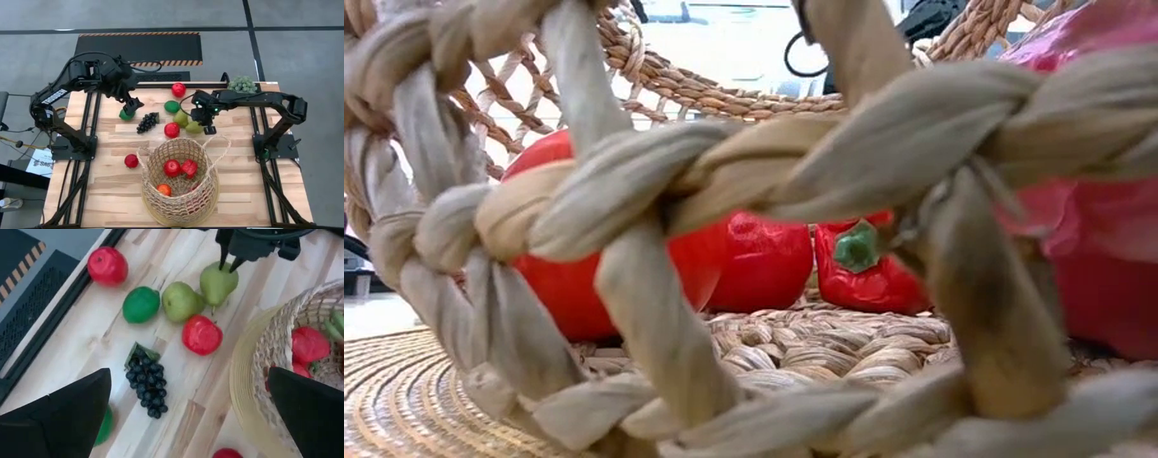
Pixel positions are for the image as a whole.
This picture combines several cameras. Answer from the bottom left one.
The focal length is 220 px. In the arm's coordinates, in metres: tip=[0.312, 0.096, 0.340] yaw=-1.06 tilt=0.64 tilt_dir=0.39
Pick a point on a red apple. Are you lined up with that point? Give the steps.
Red apple: at (201, 334)
Going straight down, the gripper lands at: (162, 396)
Offset right in the picture ≈ 0.071 m
Offset up in the picture ≈ 0.110 m
Picture right, in the arm's axes = (cos(yaw), sin(yaw)) = (cos(-1.06), sin(-1.06)) = (0.489, -0.872)
Picture up, in the arm's axes = (-sin(yaw), cos(yaw)) = (0.872, 0.489)
Move = offset right × picture right + offset up × picture up = 0.071 × (0.489, -0.872) + 0.110 × (0.872, 0.489) = (0.131, -0.008) m
Goal = tip + move = (0.312, 0.096) + (0.131, -0.008) = (0.443, 0.088) m
Distance to move = √(0.131² + (-0.008)²) = 0.131 m
Lined up (within 0.02 m)? 0.131 ≥ 0.02, so no
